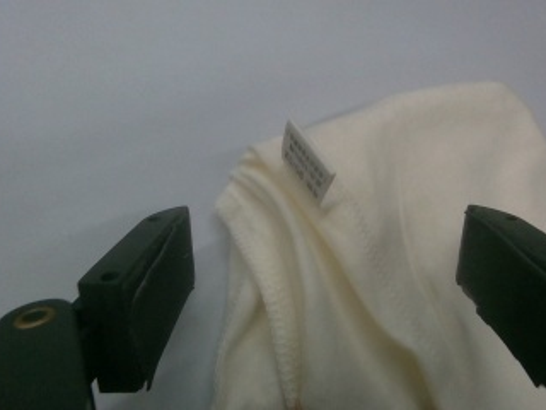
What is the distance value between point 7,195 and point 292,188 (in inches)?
3.30

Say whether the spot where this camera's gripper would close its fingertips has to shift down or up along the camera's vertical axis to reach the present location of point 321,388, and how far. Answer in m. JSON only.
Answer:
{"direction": "down", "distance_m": 0.032}

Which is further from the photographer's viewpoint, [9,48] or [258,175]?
[9,48]

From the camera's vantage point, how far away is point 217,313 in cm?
9.7

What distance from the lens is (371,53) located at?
17.2 centimetres

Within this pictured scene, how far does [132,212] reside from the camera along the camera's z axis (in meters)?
0.114

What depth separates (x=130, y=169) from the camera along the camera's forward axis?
121mm

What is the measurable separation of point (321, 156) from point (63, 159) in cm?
8.3

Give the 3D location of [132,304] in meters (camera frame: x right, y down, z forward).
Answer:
(-0.024, 0.017, 0.065)

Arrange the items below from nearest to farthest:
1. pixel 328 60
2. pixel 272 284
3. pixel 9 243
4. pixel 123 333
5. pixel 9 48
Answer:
pixel 123 333
pixel 272 284
pixel 9 243
pixel 9 48
pixel 328 60

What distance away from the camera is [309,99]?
15.0 cm

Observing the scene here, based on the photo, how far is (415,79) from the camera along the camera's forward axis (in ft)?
0.551

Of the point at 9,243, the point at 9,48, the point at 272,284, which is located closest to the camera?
the point at 272,284

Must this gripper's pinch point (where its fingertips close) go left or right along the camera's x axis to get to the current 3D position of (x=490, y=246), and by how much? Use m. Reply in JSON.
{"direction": "right", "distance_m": 0.032}

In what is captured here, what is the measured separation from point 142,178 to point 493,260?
10.1cm

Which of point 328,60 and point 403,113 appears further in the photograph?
point 328,60

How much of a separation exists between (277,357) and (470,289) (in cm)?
4.6

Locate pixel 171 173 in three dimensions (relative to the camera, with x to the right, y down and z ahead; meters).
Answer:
(-0.033, -0.010, 0.123)

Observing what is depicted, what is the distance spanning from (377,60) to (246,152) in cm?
8.6

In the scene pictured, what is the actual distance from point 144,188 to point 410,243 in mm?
82

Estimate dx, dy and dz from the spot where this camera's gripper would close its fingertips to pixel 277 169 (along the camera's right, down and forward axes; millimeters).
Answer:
(-13, -17, -11)

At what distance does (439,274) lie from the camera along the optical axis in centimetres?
9.7

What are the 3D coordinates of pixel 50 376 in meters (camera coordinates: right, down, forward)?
(-0.029, 0.022, 0.049)

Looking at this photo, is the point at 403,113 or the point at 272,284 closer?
the point at 272,284

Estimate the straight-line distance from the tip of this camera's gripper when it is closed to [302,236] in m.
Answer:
0.024

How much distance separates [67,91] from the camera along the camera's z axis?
0.437 ft

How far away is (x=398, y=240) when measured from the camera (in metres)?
0.098
